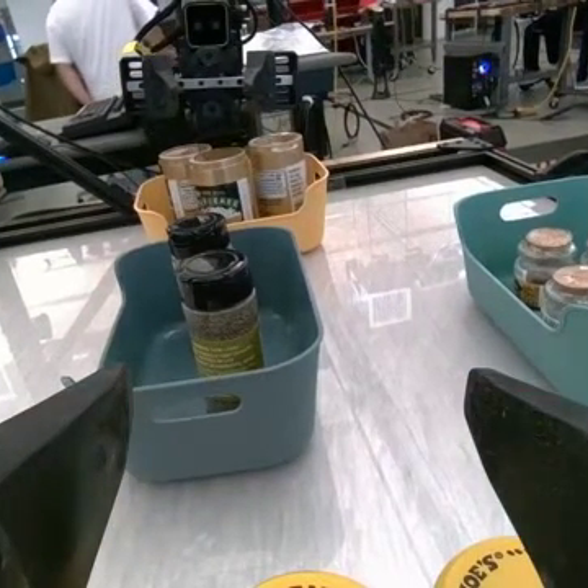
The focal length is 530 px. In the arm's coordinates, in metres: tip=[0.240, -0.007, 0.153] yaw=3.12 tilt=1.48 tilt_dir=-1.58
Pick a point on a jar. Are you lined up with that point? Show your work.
Jar: at (579, 285)
Going straight down, the gripper lands: below the image
Offset right in the image ≈ 0.180 m
Offset up in the image ≈ 0.206 m
Image right, in the arm's axes = (cos(yaw), sin(yaw)) = (cos(3.12), sin(3.12)) = (-1.000, 0.022)
Image up, in the arm's axes = (-sin(yaw), cos(yaw)) = (-0.022, -1.000)
Move = offset right × image right + offset up × image up = 0.180 × (-1.000, 0.022) + 0.206 × (-0.022, -1.000) = (-0.185, -0.202) m
New position = tip + move = (0.240, -0.007) + (-0.185, -0.202) = (0.055, -0.209) m
Distance to move = √((-0.185)² + (-0.202)²) = 0.274 m
Lined up (within 0.02 m)? 0.274 ≥ 0.02, so no
